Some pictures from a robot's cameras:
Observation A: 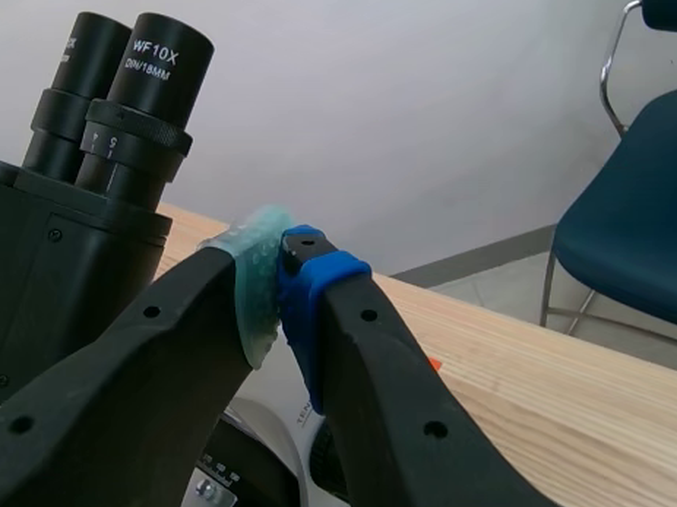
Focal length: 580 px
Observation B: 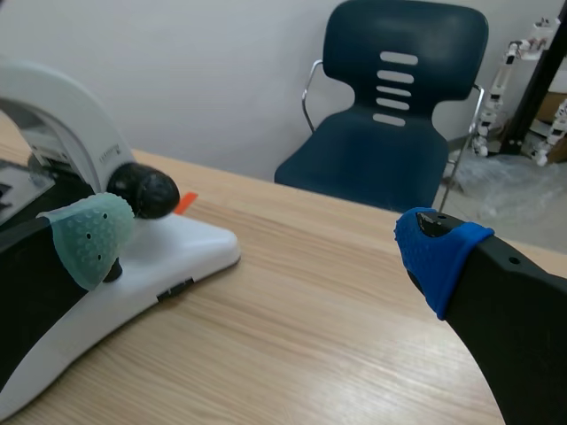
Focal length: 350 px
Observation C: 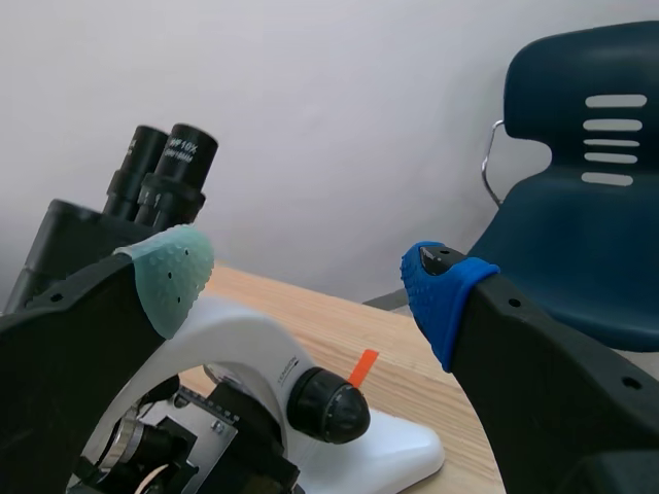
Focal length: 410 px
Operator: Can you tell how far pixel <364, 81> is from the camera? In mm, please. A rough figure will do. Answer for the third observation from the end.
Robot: It's 1070 millimeters away.
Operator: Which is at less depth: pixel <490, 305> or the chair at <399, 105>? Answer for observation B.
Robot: The closer one is pixel <490, 305>.
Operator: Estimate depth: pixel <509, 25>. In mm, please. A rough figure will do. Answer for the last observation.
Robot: It's roughly 963 millimeters from the lens.
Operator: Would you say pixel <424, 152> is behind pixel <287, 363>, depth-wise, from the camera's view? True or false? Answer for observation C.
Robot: True.
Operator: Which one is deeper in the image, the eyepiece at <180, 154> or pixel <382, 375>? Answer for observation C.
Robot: Pixel <382, 375>, I'd say.
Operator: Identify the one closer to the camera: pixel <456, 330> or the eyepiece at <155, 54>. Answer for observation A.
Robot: The eyepiece at <155, 54> sits closer.
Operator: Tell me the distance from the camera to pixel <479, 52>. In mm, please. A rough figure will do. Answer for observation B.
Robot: Its depth is about 889 millimeters.
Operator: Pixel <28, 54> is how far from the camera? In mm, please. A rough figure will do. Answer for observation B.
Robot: About 933 millimeters from the camera.
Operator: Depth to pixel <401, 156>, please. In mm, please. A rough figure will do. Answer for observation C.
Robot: Pixel <401, 156> sits about 1144 millimeters away.
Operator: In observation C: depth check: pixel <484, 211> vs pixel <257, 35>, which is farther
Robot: Pixel <484, 211> lies farther out.
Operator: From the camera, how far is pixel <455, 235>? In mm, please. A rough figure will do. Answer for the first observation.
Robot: About 1396 millimeters.
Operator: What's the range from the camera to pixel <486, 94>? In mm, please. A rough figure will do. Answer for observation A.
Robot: Close to 1117 millimeters.
